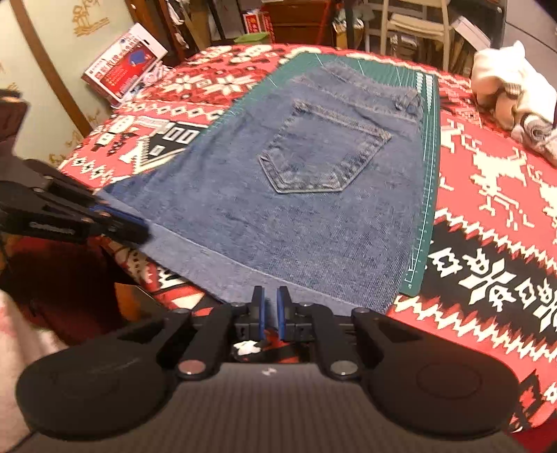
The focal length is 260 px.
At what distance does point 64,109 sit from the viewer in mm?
1069

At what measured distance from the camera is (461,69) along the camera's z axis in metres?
1.05

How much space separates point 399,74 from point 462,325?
431 mm

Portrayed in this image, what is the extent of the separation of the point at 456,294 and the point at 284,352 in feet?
0.47

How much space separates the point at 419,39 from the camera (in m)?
1.08

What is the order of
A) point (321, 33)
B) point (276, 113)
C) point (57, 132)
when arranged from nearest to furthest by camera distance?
1. point (276, 113)
2. point (57, 132)
3. point (321, 33)

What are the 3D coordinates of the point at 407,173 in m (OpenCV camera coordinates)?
(0.131, -0.052, 0.214)

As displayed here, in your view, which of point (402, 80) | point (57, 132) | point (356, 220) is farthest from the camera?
point (57, 132)

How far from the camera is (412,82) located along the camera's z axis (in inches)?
13.62

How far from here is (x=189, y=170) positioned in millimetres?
277

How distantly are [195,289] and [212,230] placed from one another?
5.5 cm

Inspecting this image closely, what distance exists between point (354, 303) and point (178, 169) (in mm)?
231

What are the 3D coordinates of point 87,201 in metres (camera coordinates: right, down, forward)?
(-0.163, -0.025, 0.193)

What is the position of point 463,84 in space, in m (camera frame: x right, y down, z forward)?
(0.388, -0.283, 0.337)

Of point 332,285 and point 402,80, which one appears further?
point 402,80

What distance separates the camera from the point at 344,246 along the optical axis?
191 millimetres

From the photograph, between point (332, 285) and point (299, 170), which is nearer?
point (332, 285)

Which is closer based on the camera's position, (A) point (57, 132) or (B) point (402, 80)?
(B) point (402, 80)

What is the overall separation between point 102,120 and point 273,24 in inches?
56.73

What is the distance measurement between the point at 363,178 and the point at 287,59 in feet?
1.30

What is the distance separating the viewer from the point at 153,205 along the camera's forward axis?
256mm

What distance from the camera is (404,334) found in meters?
0.07

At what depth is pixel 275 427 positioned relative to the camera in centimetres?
3.7
